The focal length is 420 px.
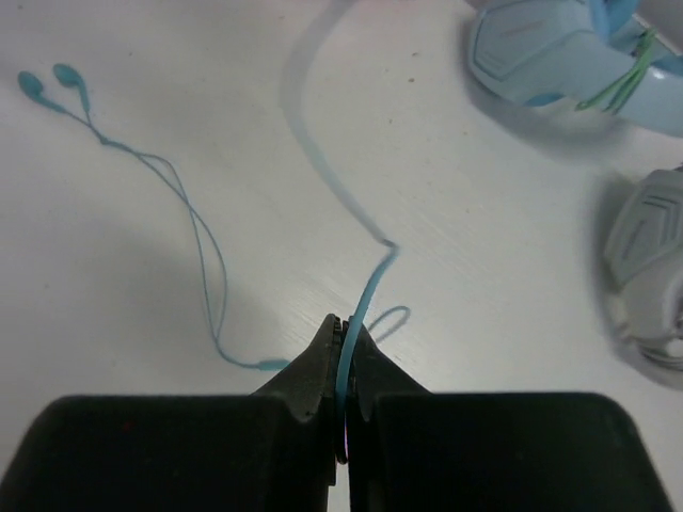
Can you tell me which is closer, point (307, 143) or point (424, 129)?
point (307, 143)

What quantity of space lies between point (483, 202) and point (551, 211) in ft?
0.232

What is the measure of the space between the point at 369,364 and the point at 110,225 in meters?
0.298

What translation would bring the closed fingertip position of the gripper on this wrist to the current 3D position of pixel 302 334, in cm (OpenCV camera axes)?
(-3.4, 3.8, 19.2)

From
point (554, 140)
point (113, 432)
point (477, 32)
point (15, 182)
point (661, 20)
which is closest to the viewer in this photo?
point (113, 432)

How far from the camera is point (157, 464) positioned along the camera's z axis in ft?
0.102

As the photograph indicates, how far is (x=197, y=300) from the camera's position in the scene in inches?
12.92

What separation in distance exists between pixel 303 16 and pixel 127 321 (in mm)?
300

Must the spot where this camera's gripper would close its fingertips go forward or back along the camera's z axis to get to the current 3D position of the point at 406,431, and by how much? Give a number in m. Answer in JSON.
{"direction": "back", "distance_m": 0.116}

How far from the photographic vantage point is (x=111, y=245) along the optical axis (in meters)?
0.321

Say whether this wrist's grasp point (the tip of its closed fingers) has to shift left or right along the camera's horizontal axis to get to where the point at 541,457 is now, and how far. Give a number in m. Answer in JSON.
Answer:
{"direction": "right", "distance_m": 0.017}

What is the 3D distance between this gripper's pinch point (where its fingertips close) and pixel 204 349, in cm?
21.2

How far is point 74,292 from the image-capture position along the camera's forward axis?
312mm

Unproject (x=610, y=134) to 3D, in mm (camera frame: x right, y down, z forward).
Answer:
(270, -127, 424)

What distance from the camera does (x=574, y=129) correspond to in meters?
0.416

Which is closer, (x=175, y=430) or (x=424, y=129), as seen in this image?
(x=175, y=430)

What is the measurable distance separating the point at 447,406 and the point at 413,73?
1.325ft

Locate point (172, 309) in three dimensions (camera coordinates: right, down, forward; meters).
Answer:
(-0.135, 0.039, 0.324)

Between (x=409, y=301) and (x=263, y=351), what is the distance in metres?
0.129

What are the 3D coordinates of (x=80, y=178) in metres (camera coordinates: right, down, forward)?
(-0.206, -0.062, 0.322)

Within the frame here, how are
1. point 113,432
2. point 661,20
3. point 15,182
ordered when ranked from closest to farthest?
point 113,432 → point 15,182 → point 661,20

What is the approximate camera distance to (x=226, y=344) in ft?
1.078

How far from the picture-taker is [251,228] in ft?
1.126

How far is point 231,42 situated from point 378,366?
0.353m

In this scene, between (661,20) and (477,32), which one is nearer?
(477,32)

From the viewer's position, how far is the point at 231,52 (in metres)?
0.357

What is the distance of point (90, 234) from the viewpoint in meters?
0.319
